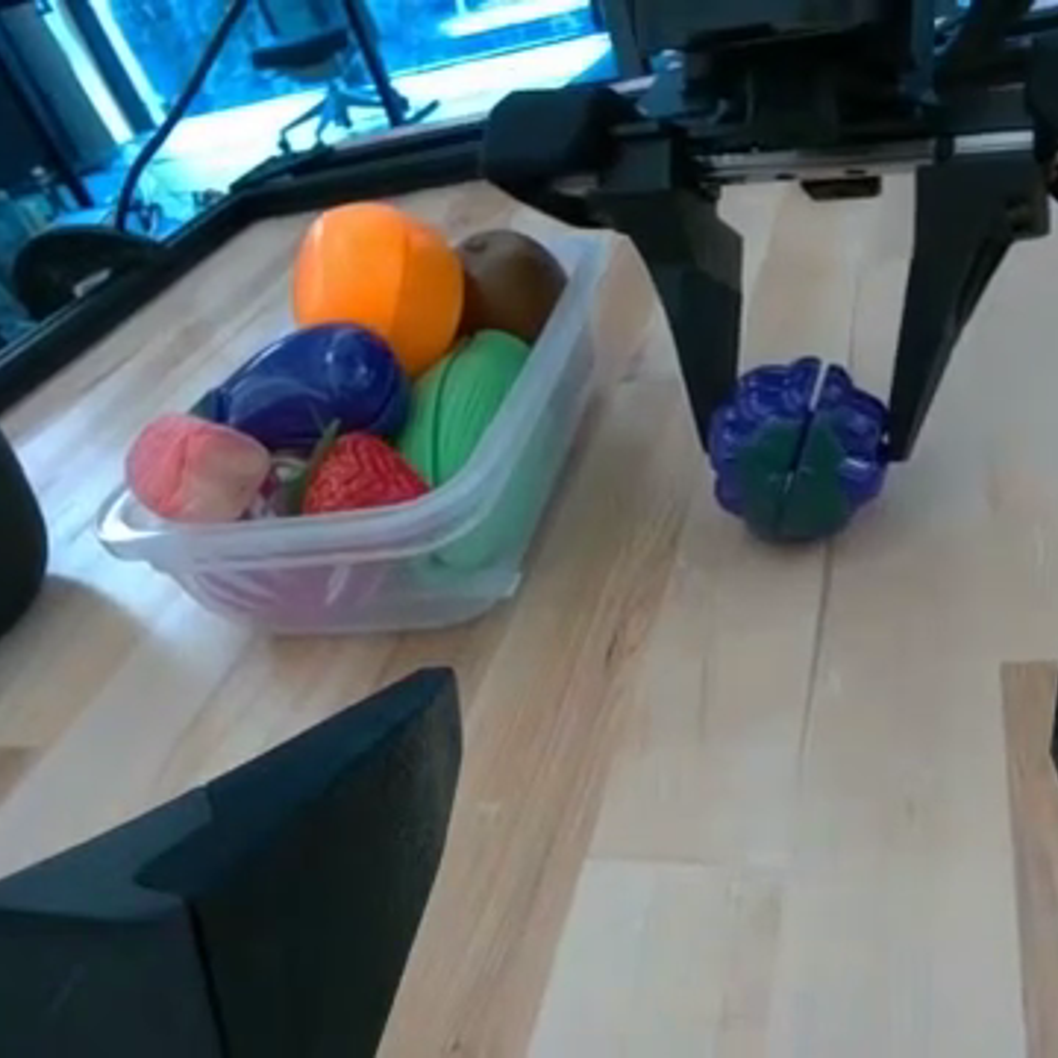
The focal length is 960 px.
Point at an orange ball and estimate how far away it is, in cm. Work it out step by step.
Location: (374, 268)
Edge pixels: (304, 245), (461, 320)
Size in the image = sqrt((461 - 304)**2 + (320 - 245)**2) = 174 px
Real size ~ 5.0 cm
Distance = focal length * real size / size in the image = 960 * 5.0 / 174 = 27.6 cm
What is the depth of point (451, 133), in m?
0.678
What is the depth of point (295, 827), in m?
0.070
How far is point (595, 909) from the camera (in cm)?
19.6
